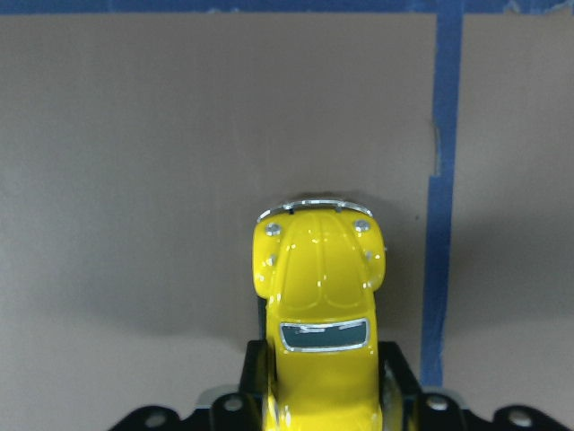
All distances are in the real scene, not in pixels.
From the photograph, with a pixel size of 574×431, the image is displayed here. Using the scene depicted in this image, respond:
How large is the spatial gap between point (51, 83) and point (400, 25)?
0.429 feet

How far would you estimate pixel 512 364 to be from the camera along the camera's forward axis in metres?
0.191

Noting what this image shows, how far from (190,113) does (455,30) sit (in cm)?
10.4

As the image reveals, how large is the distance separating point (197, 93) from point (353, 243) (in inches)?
3.17

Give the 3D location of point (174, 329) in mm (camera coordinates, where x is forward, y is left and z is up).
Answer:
(180, 51, -49)

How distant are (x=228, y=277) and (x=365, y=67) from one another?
0.327 ft

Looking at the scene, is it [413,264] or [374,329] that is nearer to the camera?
[374,329]

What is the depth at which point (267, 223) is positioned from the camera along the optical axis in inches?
5.97

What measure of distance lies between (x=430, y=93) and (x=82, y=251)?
0.498ft

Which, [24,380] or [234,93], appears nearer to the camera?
[234,93]

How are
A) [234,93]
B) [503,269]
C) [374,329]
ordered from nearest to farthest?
[374,329] < [234,93] < [503,269]

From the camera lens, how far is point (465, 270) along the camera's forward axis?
0.179 meters

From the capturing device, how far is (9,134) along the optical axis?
15.8cm

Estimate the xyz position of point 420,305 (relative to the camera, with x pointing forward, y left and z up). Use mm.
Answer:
(182, -54, -39)

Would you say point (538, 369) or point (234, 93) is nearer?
point (234, 93)

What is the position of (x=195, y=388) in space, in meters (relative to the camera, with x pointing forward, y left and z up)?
(0.187, 0.044, -0.077)

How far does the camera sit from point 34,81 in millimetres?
154

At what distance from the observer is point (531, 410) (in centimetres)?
9.8

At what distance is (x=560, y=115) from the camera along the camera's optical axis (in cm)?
16.5

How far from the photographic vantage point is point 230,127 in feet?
0.529

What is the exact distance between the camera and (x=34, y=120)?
0.158 metres

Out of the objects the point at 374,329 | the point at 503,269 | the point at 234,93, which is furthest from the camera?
the point at 503,269

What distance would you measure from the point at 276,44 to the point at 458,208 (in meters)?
0.097
